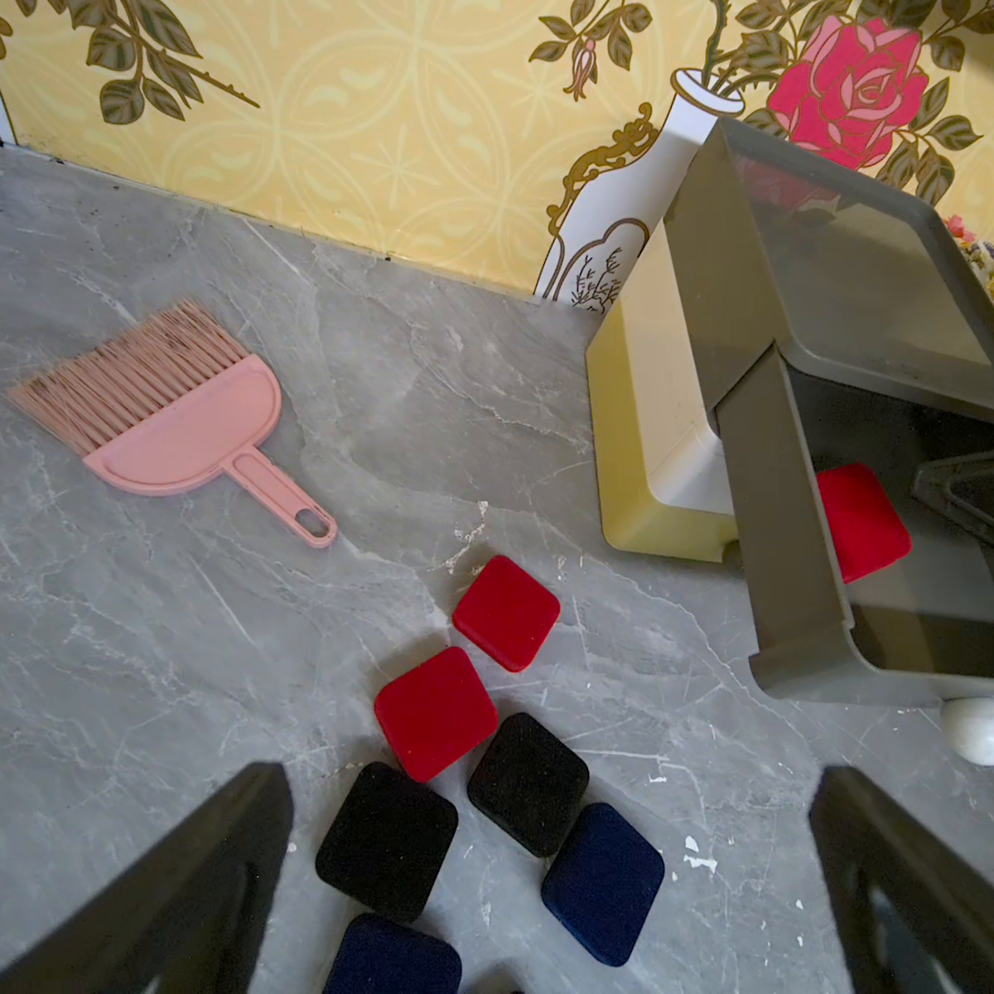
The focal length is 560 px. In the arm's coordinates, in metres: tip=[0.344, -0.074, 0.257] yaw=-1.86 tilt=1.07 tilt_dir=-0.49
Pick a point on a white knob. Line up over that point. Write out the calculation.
White knob: at (981, 731)
Spot straight below the gripper: (381, 837)
Gap right in the image: about 0.235 m
Gap up in the image: about 0.035 m
Image right, in the arm's axes = (cos(yaw), sin(yaw)) = (cos(-1.86), sin(-1.86)) = (-0.285, -0.958)
Image up, in the arm's axes = (-sin(yaw), cos(yaw)) = (0.958, -0.285)
Move = gap right * image right + gap up * image up = 0.235 * (-0.285, -0.958) + 0.035 * (0.958, -0.285) = (-0.033, -0.235) m
New position = tip + move = (0.344, -0.074) + (-0.033, -0.235) = (0.311, -0.309) m
Distance to move = sqrt((-0.033)^2 + (-0.235)^2) = 0.237 m
Already lined up (within 0.02 m)? 0.237 >= 0.02, so no
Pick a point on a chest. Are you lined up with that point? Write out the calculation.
Chest: at (654, 412)
Spot straight below the gripper: (381, 837)
Gap right in the image: about 0.140 m
Gap up in the image: about 0.235 m
Image right, in the arm's axes = (cos(yaw), sin(yaw)) = (cos(-1.86), sin(-1.86)) = (-0.285, -0.958)
Image up, in the arm's axes = (-sin(yaw), cos(yaw)) = (0.958, -0.285)
Move = gap right * image right + gap up * image up = 0.140 * (-0.285, -0.958) + 0.235 * (0.958, -0.285) = (0.185, -0.201) m
New position = tip + move = (0.344, -0.074) + (0.185, -0.201) = (0.529, -0.275) m
Distance to move = sqrt(0.185^2 + (-0.201)^2) = 0.273 m
Lined up (within 0.02 m)? 0.273 >= 0.02, so no
